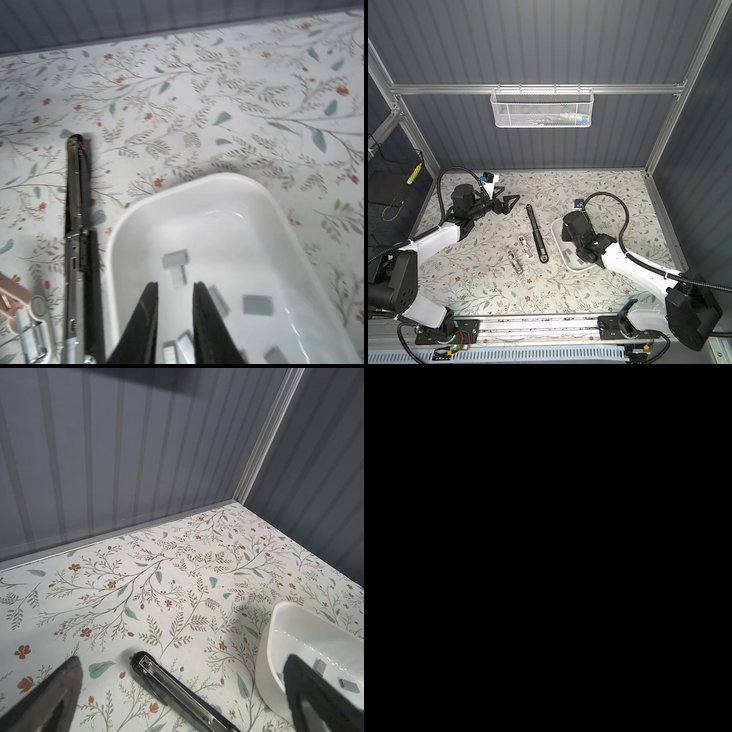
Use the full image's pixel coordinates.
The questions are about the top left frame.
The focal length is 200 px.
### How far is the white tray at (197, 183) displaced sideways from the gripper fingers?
24 millimeters right

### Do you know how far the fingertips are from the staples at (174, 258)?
about 141 millimeters

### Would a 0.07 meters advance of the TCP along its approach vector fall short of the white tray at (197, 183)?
yep

